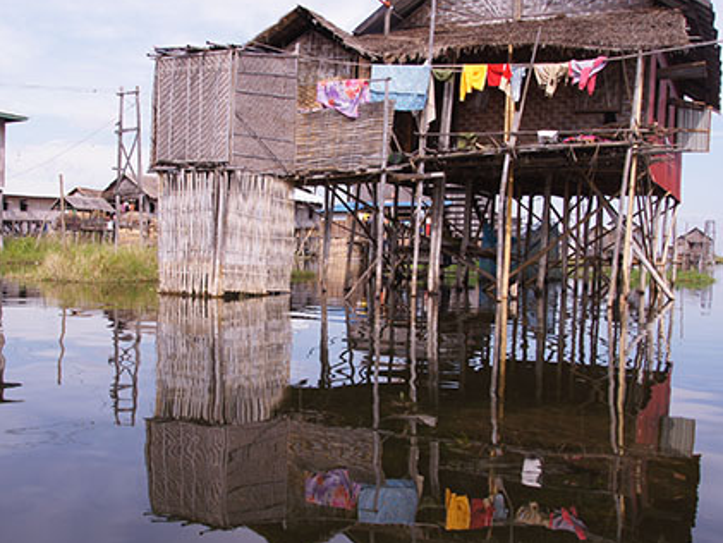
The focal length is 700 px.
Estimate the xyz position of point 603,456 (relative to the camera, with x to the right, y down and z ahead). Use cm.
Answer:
(148, 114, 442)

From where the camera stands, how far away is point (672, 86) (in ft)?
63.5

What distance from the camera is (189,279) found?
576 inches

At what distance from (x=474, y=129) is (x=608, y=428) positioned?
13215 millimetres

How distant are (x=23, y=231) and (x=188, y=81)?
1453 inches

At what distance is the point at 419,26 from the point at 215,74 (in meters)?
6.42

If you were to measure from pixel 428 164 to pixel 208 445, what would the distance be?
1301cm

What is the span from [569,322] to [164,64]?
32.9 feet

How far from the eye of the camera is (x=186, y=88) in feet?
49.3

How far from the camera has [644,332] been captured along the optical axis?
11.7 m

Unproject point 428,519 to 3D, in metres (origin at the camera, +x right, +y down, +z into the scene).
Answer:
(0.30, 1.15, 3.25)

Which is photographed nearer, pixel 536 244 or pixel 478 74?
pixel 478 74

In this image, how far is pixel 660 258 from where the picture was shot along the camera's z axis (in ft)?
69.3

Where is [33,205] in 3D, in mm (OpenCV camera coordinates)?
(-24167, -4884, 49474)

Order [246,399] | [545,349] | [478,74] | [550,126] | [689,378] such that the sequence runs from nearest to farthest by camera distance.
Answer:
1. [246,399]
2. [689,378]
3. [545,349]
4. [478,74]
5. [550,126]

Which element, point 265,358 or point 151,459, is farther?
point 265,358

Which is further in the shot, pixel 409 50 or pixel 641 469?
pixel 409 50

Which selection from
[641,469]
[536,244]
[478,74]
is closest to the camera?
[641,469]

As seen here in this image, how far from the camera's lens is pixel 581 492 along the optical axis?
3734mm

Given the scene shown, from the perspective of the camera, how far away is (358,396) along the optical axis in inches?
233

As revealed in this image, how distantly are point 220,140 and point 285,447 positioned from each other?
37.3 feet

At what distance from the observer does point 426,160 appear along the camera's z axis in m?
15.5

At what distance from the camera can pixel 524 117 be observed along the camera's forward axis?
17386 millimetres
